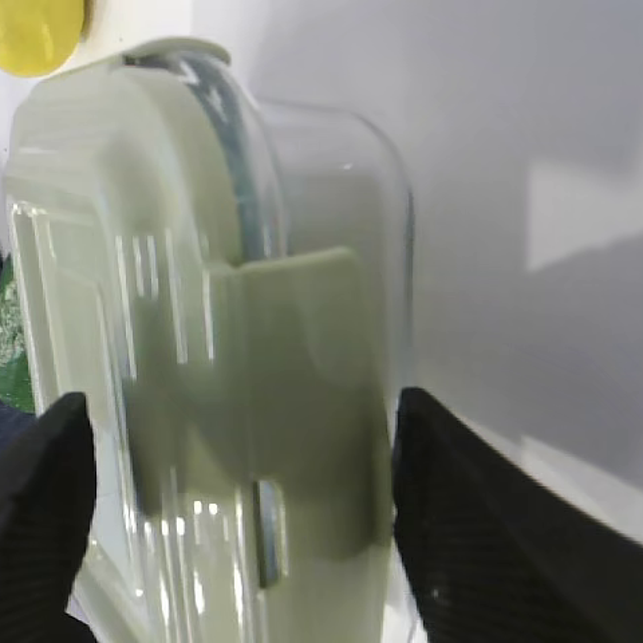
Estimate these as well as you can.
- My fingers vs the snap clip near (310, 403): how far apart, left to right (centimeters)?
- right by 1.0 cm
